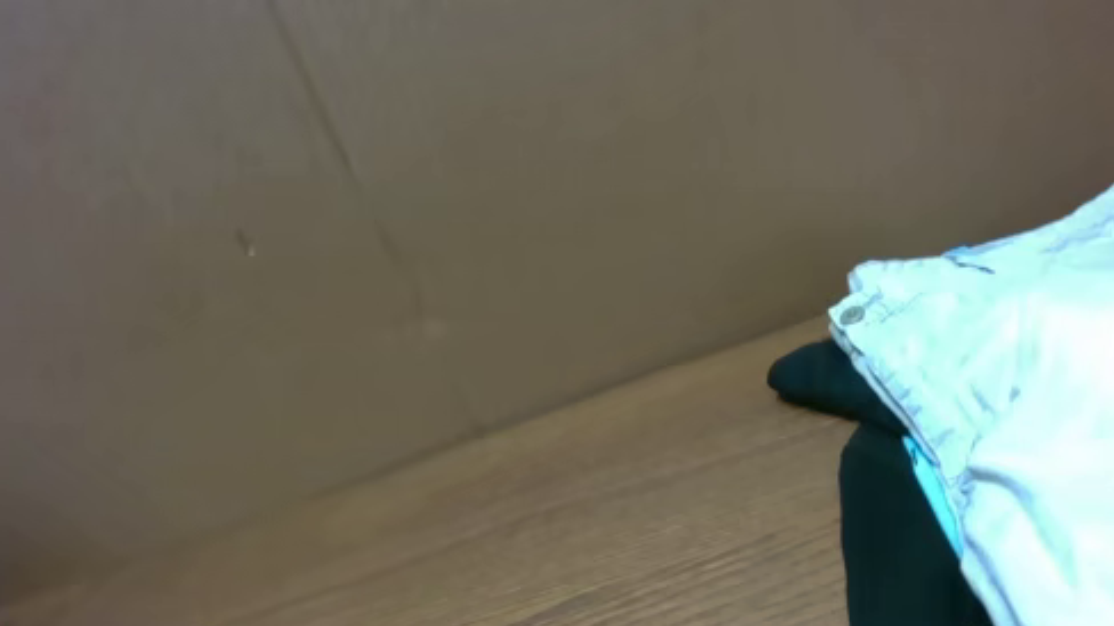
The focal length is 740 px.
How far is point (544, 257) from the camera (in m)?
0.593
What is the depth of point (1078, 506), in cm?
28.4
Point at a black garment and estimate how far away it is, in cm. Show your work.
Location: (813, 378)
Edge pixels: (833, 415), (849, 360)
Apparent size = sqrt((849 - 833)^2 + (415 - 360)^2) = 57 px
Physical size ≈ 3.8 cm
Distance from the camera = focal length * physical size / apparent size = 740 * 3.8 / 57 = 49.3 cm
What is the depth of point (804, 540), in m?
0.385
